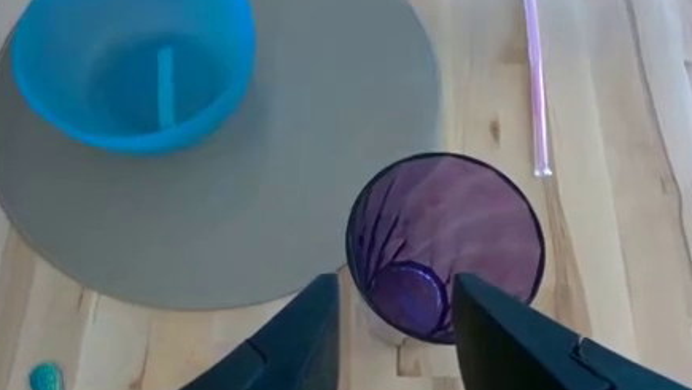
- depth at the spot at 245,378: 6.3 centimetres
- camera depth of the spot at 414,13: 47.6 centimetres
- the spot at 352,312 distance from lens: 37.3 centimetres
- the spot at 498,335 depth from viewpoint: 7.9 centimetres
